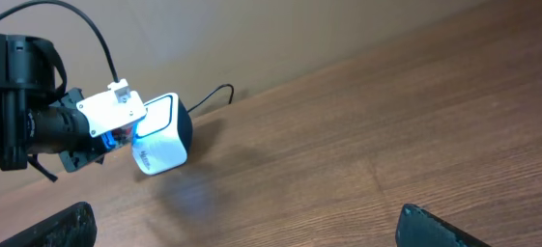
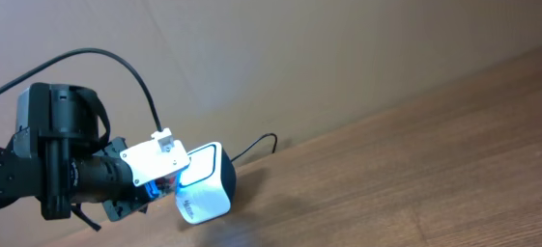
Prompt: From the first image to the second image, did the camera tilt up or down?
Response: up

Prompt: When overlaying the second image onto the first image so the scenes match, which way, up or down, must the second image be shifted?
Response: up

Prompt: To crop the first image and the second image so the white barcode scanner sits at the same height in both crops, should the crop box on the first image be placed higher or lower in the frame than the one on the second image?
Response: higher

